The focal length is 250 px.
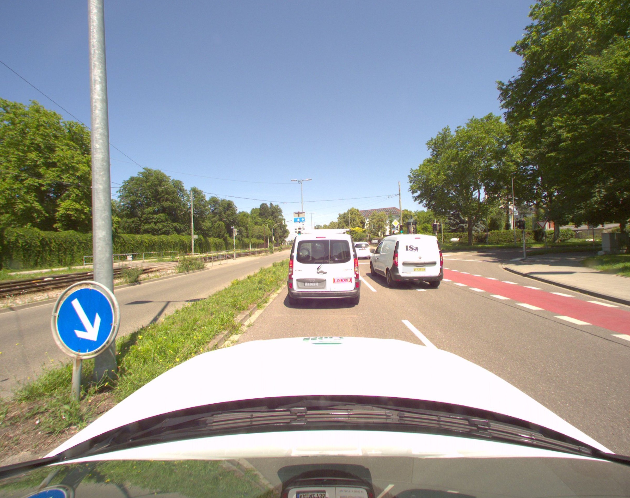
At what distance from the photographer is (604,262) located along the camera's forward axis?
11628 millimetres

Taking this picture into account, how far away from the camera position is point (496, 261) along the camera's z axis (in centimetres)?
1777

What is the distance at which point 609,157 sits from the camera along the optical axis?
570 inches

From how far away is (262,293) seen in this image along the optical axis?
685cm

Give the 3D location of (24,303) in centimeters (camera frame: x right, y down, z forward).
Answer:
(-851, 157, 761)

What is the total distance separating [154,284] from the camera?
10996 millimetres

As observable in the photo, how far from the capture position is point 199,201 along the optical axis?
4365 centimetres

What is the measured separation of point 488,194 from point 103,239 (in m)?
56.1

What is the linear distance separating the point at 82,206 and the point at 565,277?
33966 mm

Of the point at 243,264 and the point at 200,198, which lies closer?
the point at 243,264

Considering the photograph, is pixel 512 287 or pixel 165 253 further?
pixel 165 253

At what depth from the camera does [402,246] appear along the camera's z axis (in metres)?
7.99

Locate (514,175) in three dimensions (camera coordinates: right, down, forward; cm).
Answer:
(3029, -1104, 3745)

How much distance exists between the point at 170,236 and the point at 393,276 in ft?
125

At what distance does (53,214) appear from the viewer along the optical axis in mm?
24287

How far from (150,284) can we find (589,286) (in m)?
15.7

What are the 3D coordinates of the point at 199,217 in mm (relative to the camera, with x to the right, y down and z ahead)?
(-20493, -5490, 44845)

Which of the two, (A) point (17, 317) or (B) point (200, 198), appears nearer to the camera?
(A) point (17, 317)

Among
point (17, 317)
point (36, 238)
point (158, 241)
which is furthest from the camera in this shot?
point (158, 241)

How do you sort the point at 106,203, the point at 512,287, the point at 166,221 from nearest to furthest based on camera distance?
the point at 512,287 < the point at 106,203 < the point at 166,221

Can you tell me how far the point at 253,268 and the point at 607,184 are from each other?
21.6 metres

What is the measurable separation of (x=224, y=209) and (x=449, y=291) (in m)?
67.4

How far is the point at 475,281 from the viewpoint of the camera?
937 cm
